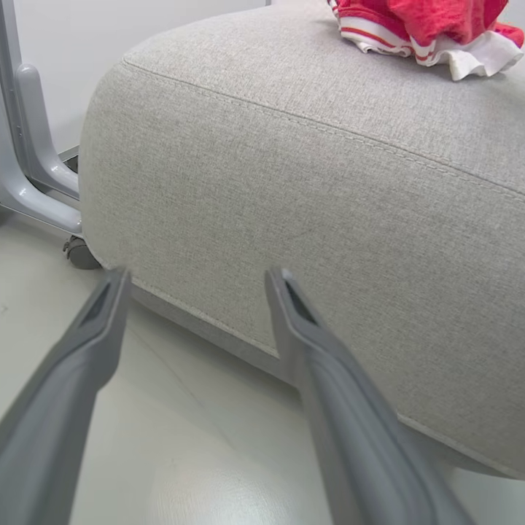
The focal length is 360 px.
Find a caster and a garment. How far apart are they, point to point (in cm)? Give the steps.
Caster: at (82, 263), depth ≈ 54.9 cm
Garment: at (448, 31), depth ≈ 25.5 cm
Offset across the image ≈ 41.4 cm
Depth offset = 54.9 - 25.5 = 29.4 cm
Straight-line distance = √(offset across the image² + depth offset²) = √(41.4² + 29.4²) = 50.8 cm
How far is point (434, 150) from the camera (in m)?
0.226
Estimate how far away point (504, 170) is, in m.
0.216
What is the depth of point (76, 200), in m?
0.598
